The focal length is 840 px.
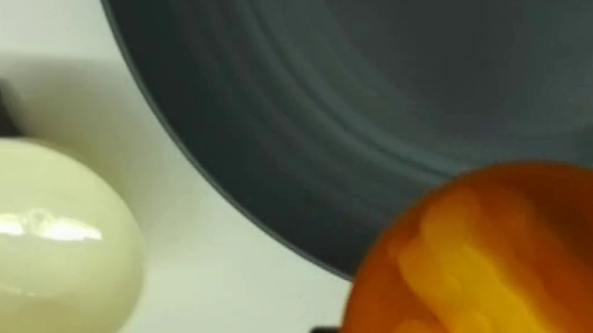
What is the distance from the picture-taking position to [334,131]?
10.98 inches

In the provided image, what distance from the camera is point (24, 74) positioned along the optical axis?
294 mm

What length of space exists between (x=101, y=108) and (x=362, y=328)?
17.3 centimetres

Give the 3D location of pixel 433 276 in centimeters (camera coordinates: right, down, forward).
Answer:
(2.5, 2.0, 15.2)

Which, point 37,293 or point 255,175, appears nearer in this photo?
point 255,175

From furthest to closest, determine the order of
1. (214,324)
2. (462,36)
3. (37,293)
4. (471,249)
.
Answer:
1. (214,324)
2. (37,293)
3. (462,36)
4. (471,249)

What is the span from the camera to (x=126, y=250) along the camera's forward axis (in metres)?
0.284

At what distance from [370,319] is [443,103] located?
0.139 m

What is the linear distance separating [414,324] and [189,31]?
0.139 meters

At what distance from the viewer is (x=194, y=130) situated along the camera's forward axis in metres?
0.261

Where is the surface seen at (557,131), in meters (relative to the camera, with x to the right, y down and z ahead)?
(0.087, -0.012, 0.277)

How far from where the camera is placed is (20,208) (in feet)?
0.933

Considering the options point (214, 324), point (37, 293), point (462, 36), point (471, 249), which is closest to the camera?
point (471, 249)

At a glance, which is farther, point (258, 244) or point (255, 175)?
point (258, 244)

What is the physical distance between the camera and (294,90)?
274 mm

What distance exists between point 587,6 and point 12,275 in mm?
210

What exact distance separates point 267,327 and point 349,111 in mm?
102

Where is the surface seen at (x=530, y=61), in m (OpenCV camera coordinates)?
(0.074, -0.033, 0.268)

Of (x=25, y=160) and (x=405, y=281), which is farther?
(x=25, y=160)

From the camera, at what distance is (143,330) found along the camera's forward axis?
1.109 feet

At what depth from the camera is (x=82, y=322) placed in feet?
0.979

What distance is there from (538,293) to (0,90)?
213 mm

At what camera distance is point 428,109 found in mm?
278
